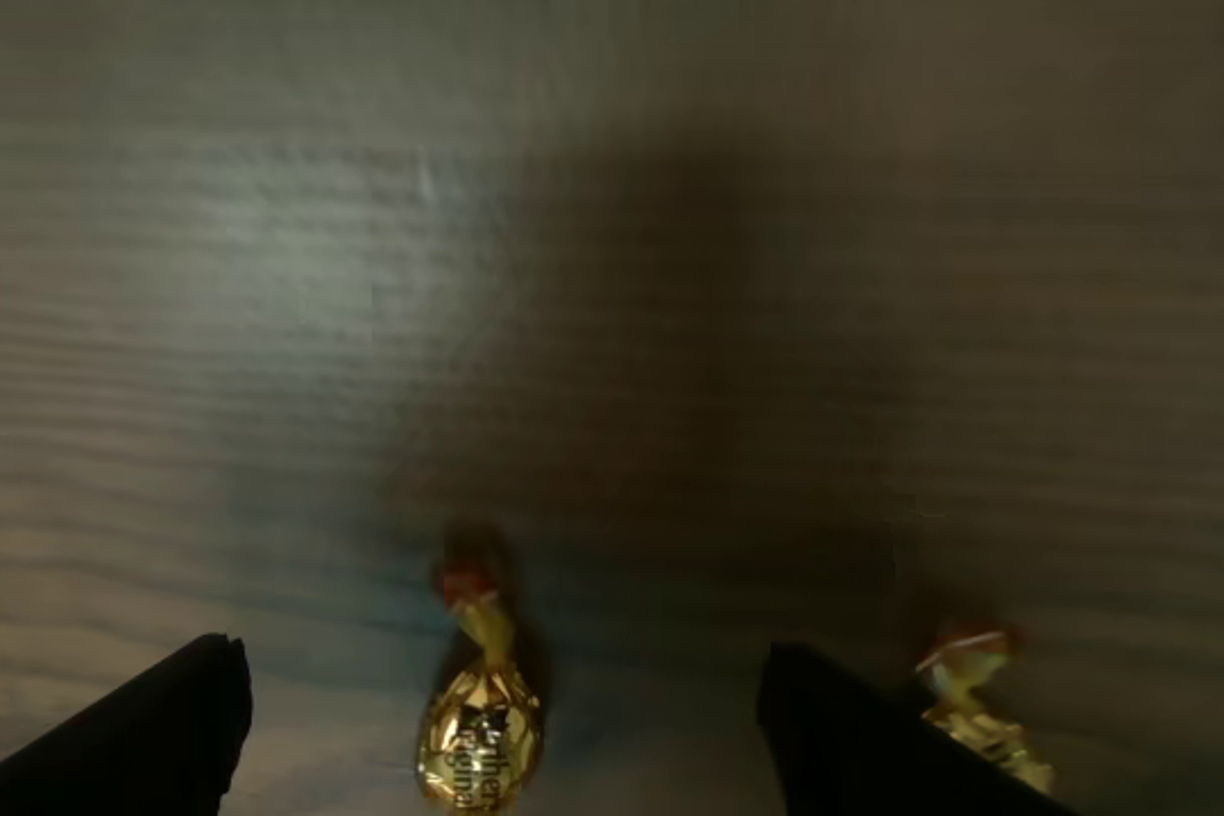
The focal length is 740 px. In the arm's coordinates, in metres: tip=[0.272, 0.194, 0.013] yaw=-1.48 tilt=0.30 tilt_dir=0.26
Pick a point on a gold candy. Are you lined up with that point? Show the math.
Gold candy: pixel (477, 737)
Going straight down, the gripper lands at: (525, 564)
Gap right in the image ≈ -0.008 m
Gap up in the image ≈ -0.027 m
Image right, in the arm's axes = (cos(yaw), sin(yaw)) = (cos(-1.48), sin(-1.48)) = (0.091, -0.996)
Image up, in the arm's axes = (-sin(yaw), cos(yaw)) = (0.996, 0.091)
Move = gap right * image right + gap up * image up = -0.008 * (0.091, -0.996) + (-0.027) * (0.996, 0.091) = (-0.028, 0.006) m
Goal = tip + move = (0.272, 0.194) + (-0.028, 0.006) = (0.244, 0.200) m
Distance to move = sqrt((-0.028)^2 + 0.006^2) = 0.029 m
Lined up (within 0.02 m)? 0.029 >= 0.02, so no
